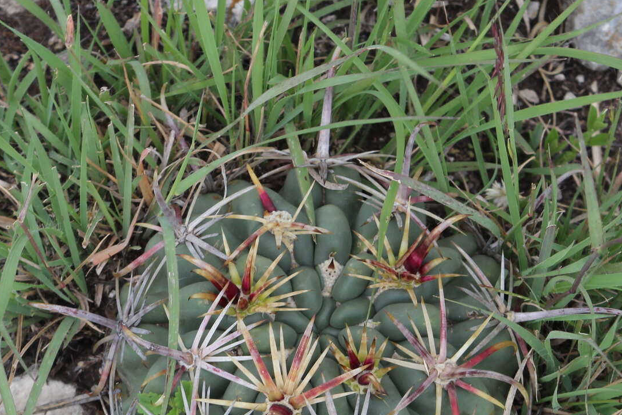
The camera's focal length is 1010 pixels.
Relative to the camera, the cactus located at (319, 371) sits at a depth of 0.326 m.
